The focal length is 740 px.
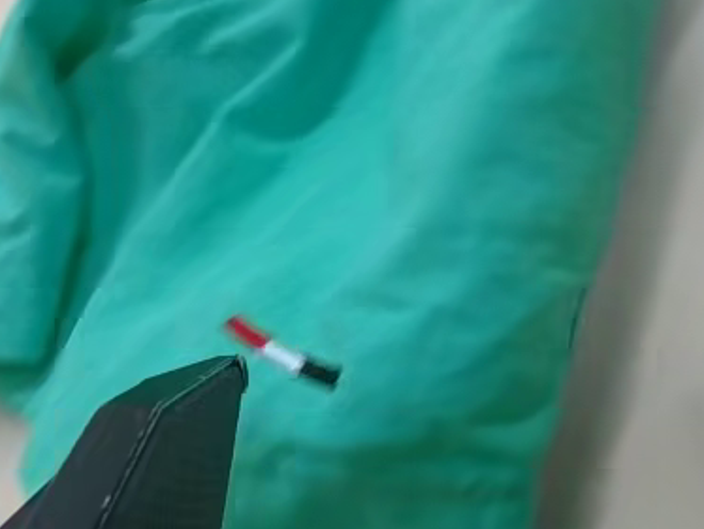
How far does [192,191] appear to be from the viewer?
0.650ft

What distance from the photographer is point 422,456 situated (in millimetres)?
118

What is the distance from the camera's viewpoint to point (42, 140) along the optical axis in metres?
0.227

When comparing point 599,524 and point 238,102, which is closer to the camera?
point 599,524

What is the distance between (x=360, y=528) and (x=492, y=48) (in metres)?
0.091

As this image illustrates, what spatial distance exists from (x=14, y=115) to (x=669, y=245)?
0.191m

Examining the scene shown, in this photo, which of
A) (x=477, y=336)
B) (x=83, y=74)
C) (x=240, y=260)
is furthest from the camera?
(x=83, y=74)

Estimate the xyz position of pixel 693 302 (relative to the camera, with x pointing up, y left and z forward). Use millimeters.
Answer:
(-7, -65, 135)

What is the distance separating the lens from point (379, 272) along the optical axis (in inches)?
4.52

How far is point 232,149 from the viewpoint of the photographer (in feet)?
0.660

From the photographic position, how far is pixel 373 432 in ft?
0.383

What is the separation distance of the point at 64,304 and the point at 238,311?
9.8cm

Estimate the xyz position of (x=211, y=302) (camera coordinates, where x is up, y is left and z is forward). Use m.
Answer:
(-0.008, 0.030, 0.162)

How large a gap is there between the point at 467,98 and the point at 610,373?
2.27 inches

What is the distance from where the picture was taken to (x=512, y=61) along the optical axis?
14.0 cm

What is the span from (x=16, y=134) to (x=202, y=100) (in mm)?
59

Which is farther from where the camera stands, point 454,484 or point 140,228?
point 140,228

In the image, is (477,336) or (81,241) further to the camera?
(81,241)

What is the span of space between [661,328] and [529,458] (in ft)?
0.125

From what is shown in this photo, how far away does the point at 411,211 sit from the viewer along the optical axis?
0.398 ft

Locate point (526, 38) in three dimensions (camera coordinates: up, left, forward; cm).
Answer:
(4.3, -3.3, 14.2)

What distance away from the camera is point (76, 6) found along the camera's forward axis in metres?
0.272

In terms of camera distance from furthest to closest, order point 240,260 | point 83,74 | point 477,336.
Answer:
point 83,74 → point 240,260 → point 477,336
